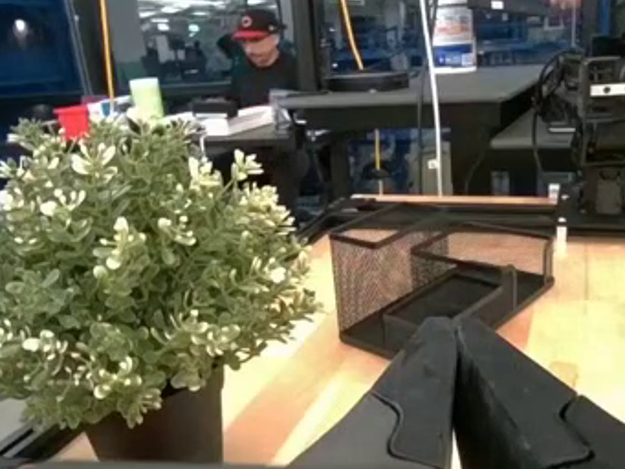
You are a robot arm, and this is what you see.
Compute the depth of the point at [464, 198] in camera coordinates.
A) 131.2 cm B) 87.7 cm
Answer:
B) 87.7 cm
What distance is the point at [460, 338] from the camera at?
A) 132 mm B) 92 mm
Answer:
B) 92 mm
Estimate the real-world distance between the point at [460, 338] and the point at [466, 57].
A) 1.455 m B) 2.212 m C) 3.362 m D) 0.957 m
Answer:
A) 1.455 m
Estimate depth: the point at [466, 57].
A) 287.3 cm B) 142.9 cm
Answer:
B) 142.9 cm
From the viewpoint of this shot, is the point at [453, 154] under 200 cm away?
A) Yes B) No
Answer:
A) Yes
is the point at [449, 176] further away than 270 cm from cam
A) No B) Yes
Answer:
A) No
